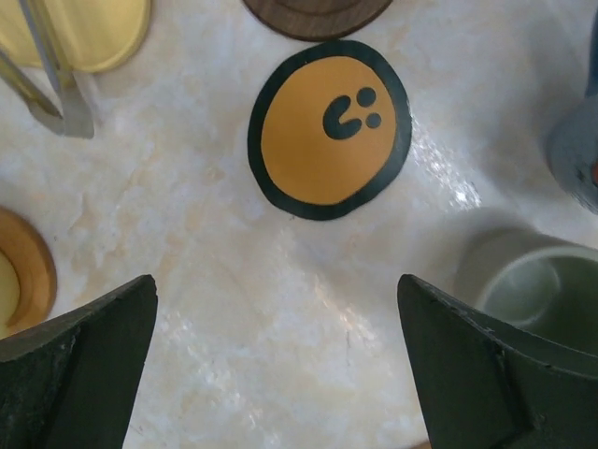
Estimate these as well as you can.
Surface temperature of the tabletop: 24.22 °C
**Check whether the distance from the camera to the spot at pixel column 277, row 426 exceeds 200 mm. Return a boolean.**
true

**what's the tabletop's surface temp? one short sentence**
The tabletop's surface temperature is 24.22 °C.

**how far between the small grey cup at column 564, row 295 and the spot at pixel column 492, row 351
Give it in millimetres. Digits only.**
143

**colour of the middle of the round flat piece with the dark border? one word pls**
Orange

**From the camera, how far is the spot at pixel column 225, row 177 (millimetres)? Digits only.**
221

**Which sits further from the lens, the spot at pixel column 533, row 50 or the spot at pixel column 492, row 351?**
spot at pixel column 533, row 50

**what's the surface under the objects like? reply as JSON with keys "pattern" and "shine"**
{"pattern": "mottled, marble-like", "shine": "glossy"}

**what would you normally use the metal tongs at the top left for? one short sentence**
They're used for gripping and picking up items such as food.

